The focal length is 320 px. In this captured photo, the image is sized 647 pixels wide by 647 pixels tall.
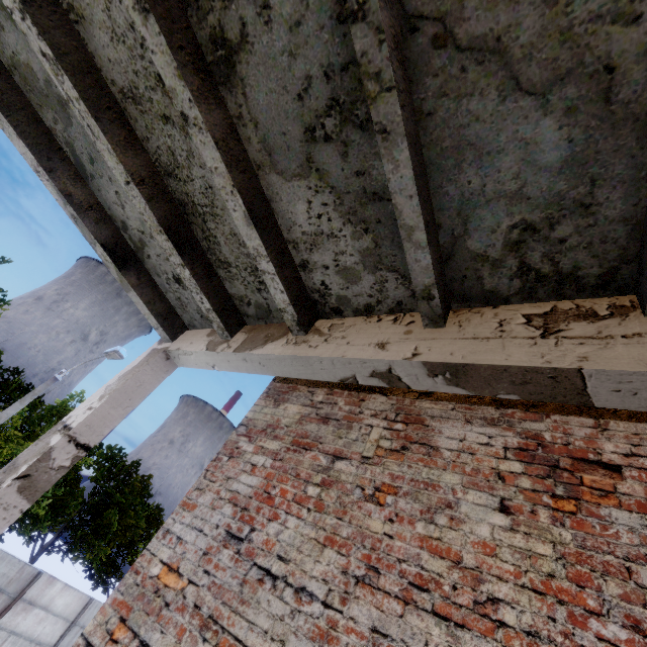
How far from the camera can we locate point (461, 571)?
185 cm

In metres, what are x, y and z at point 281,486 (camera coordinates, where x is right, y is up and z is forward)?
(-0.35, -1.38, 2.73)

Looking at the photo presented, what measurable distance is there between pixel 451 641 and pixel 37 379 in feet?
278

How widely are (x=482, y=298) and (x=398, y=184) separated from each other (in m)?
1.16

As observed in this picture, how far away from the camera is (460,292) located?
255 cm

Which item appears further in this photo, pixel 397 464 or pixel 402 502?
pixel 397 464

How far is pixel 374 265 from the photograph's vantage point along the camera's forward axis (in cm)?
269

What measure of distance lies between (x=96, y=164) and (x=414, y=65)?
10.0 feet

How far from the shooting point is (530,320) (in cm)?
221

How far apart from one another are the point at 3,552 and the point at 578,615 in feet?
61.0

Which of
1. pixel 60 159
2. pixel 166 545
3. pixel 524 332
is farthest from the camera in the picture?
pixel 60 159

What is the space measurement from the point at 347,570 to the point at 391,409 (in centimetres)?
130

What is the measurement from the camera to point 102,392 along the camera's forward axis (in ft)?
12.0

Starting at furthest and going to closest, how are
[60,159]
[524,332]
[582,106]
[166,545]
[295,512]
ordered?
[60,159] → [166,545] → [295,512] → [524,332] → [582,106]

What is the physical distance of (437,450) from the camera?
2504 mm

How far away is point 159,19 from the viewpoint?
1940mm

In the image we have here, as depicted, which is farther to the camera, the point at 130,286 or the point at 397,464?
the point at 130,286

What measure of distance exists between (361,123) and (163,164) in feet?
6.05

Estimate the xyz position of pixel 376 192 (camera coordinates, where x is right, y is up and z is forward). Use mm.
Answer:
(382, 943, 2330)

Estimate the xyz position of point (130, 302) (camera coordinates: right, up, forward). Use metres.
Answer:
(-47.22, 5.08, 79.31)

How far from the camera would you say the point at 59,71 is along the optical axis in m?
2.37

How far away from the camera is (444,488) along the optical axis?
2256mm

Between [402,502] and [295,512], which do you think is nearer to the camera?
[402,502]
